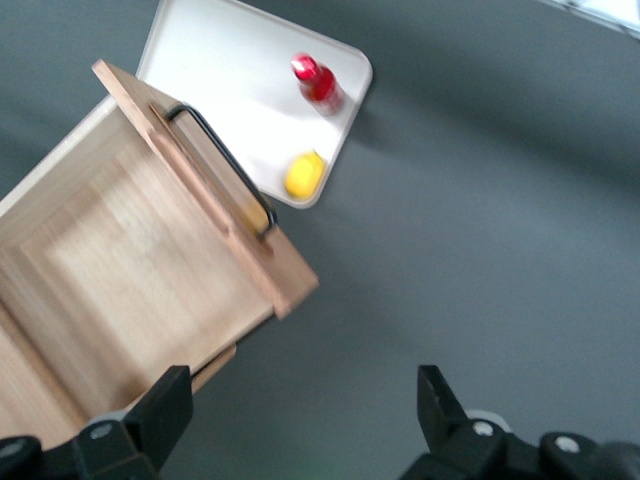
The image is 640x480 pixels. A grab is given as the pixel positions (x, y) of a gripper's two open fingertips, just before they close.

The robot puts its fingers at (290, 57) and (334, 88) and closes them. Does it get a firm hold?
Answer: Yes

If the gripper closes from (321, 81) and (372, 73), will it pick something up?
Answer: No

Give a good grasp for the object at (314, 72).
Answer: [[286, 82], [336, 73]]

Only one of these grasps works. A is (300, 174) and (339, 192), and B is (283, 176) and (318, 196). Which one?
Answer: B

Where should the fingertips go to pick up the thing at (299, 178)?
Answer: [[287, 166], [324, 186]]

